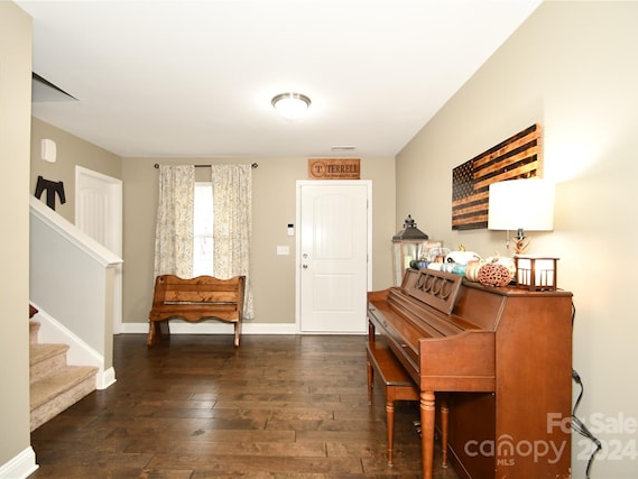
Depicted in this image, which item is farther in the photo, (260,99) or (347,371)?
(347,371)

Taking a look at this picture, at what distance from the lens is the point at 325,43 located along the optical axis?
192 centimetres

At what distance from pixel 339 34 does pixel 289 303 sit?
338 centimetres

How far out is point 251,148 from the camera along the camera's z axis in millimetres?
4061

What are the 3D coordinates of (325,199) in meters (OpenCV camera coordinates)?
(0.08, -0.55, 4.48)

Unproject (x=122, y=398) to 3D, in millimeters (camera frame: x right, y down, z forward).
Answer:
(-1579, 1278, 2544)

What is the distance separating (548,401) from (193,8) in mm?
2451

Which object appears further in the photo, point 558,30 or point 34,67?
point 34,67

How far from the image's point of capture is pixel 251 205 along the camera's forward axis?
4.39 meters

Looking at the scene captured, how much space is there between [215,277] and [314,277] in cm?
132

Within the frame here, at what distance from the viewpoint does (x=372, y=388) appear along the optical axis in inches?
106

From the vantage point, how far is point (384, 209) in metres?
4.52

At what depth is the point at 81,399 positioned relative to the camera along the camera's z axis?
2515 mm

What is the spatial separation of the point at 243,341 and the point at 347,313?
142cm

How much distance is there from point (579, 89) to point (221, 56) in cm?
190

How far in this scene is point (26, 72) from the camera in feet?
5.40

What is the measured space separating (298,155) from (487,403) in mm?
3608

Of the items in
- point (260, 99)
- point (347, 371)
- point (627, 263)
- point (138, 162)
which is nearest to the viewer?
point (627, 263)

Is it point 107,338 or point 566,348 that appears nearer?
point 566,348

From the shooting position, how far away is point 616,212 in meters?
1.28

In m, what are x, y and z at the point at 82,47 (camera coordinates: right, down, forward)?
(-1.45, -1.17, 1.92)

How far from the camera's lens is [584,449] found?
1427 mm

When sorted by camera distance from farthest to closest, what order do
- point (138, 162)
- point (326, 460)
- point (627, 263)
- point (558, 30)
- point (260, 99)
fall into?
point (138, 162) > point (260, 99) > point (326, 460) > point (558, 30) > point (627, 263)
